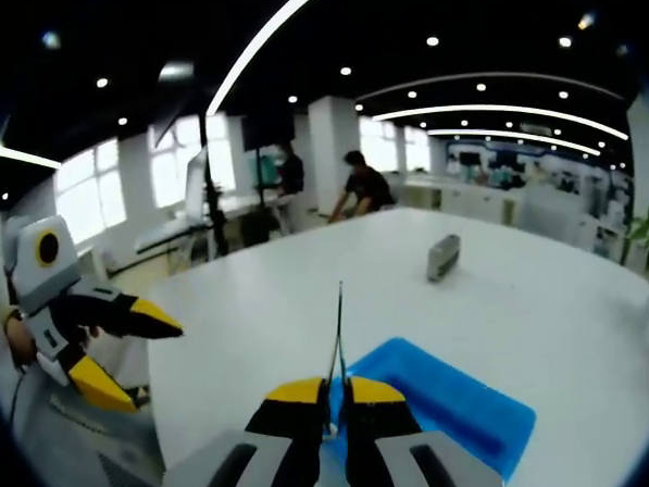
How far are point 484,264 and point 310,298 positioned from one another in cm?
41.1

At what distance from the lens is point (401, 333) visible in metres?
0.287

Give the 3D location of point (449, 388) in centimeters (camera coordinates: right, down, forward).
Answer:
(11.2, 12.8, 15.4)

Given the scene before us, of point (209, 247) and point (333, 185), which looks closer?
point (209, 247)

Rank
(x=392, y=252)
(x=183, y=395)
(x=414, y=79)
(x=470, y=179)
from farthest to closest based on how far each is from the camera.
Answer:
(x=470, y=179)
(x=414, y=79)
(x=392, y=252)
(x=183, y=395)

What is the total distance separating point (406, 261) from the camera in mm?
514

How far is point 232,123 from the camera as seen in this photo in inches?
137.88

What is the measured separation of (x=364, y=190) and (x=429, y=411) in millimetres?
2136

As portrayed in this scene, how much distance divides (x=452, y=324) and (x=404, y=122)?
5.940 meters

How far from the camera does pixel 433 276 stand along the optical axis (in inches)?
15.85

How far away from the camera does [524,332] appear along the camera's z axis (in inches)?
8.90

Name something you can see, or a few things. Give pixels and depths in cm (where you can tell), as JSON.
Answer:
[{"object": "blue container", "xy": [450, 406], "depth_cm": 15.1}, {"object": "metal tweezers", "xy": [339, 334]}]

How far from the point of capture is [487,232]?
687 millimetres

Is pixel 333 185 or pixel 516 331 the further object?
pixel 333 185

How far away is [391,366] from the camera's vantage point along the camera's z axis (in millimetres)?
206

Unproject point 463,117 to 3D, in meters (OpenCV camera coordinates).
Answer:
(3.224, -3.095, 4.150)

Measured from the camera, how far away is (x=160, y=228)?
76.9cm

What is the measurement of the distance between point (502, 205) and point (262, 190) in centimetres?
228.4
